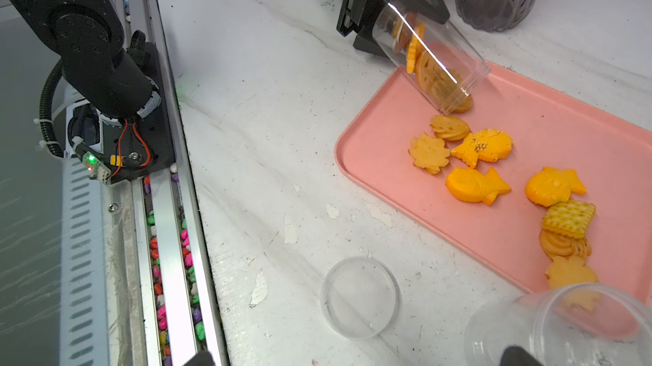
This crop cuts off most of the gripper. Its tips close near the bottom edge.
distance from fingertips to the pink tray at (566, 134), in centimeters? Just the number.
35.0
